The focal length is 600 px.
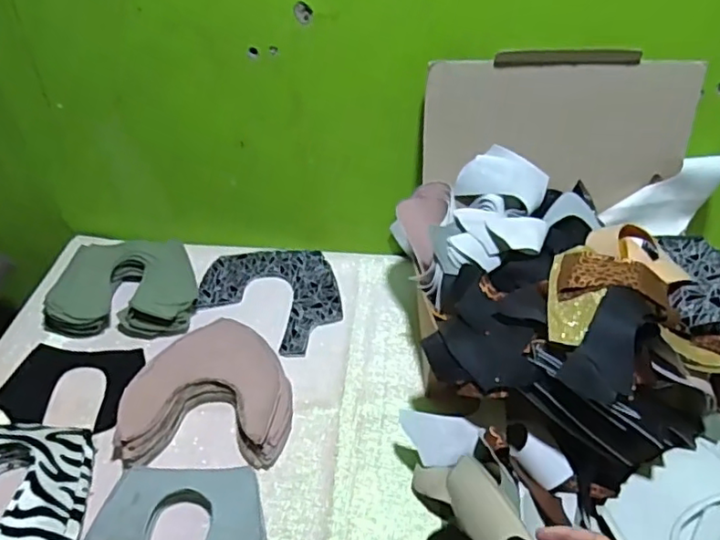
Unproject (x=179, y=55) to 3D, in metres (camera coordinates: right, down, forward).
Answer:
(-0.208, -0.248, 0.710)

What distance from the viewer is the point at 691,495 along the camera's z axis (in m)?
0.530

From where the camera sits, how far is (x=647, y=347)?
546 mm

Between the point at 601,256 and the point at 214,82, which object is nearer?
the point at 601,256

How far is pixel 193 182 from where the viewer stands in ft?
2.671

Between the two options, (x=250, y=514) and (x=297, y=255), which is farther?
(x=297, y=255)

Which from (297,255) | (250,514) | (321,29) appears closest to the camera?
(250,514)

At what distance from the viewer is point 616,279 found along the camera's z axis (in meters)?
0.574

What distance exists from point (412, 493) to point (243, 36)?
52.7 cm

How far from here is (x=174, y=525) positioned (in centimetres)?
58.0

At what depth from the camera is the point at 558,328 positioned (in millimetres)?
564

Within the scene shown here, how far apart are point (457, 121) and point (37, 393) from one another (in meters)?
0.566

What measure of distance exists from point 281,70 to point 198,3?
0.363 ft

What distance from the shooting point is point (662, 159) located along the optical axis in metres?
0.698

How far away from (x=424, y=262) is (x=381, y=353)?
134 mm

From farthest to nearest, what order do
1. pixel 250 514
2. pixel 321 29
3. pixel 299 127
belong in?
1. pixel 299 127
2. pixel 321 29
3. pixel 250 514

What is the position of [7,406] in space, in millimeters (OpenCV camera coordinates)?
(-383, 149, 682)

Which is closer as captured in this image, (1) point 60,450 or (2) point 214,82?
(1) point 60,450

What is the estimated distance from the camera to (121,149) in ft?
2.635

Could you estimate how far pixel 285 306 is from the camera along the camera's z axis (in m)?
0.790

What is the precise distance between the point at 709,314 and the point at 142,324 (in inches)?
24.88

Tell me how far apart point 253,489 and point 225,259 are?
0.356 metres

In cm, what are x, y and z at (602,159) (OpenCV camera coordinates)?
(29.0, -13.3, 70.8)
